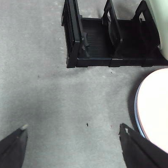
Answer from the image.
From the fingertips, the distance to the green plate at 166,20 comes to 9.8 inches.
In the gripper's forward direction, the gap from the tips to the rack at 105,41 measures 12.4 inches.
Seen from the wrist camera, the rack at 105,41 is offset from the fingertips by 2.6 inches right.
